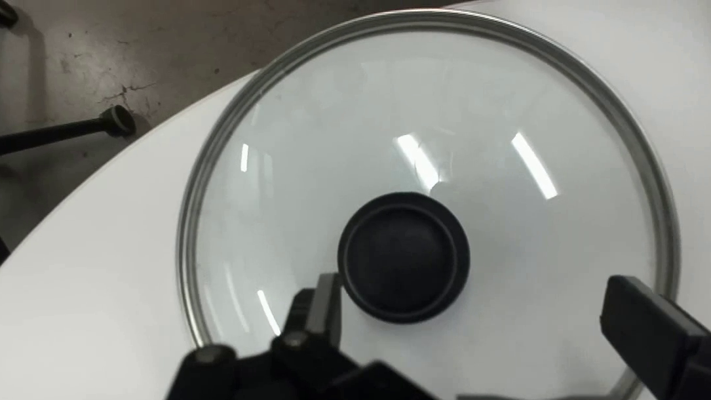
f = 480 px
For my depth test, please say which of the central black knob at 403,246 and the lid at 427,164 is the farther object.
the lid

